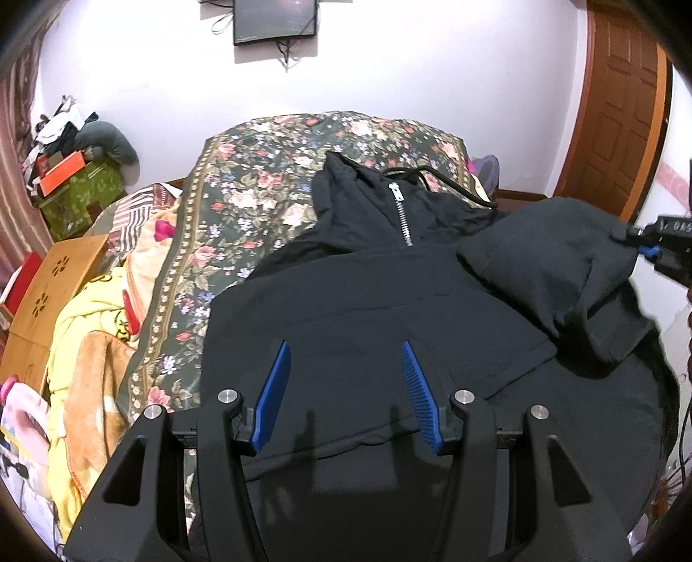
Relative to the camera, the spot at (357, 278) sits at a depth of 273 millimetres.
The spot at (450, 198) lies at roughly 343 millimetres from the camera.
Between the spot at (357, 151) and the spot at (489, 153), the one that lies farther from the camera is the spot at (489, 153).
Between the spot at (489, 153) and the spot at (450, 198), the distance is 1534 millimetres.
Of the spot at (255, 444) and the spot at (327, 105), the one in front from the camera's view is the spot at (255, 444).
The spot at (537, 411) has a depth from the camera of 62 millimetres.
The real-world distance between the spot at (357, 151) and the spot at (357, 278) is approximately 431 millimetres.
